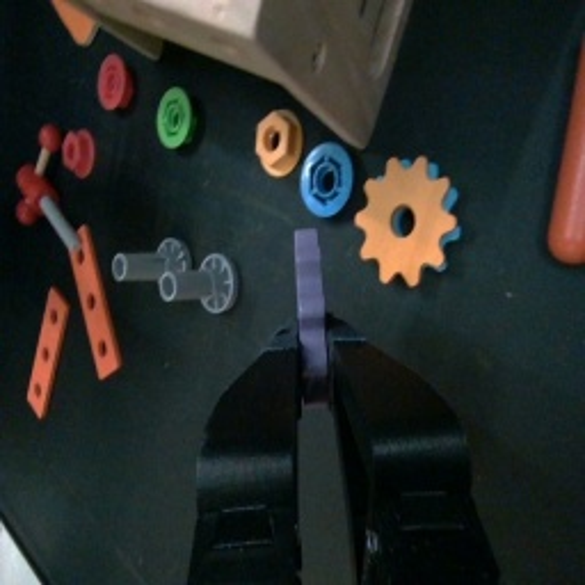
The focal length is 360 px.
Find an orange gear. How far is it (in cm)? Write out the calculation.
Position in the image: (412, 193)
Edge pixels: (355, 222), (455, 222)
Apparent span = 455 − 355 = 100 px
Physical span ≈ 5.2 cm
Depth = focal length × physical span / apparent span = 360 × 5.2 / 100 = 18.7 cm
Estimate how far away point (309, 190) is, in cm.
21.9
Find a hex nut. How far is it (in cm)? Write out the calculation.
Position in the image: (279, 138)
Edge pixels: (257, 143), (302, 143)
Apparent span = 302 − 257 = 45 px
Physical span ≈ 3.0 cm
Depth = focal length × physical span / apparent span = 360 × 3.0 / 45 = 24.0 cm
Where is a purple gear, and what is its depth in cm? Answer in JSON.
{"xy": [311, 266], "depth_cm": 12.0}
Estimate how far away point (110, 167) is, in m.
0.317
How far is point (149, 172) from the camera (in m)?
0.296
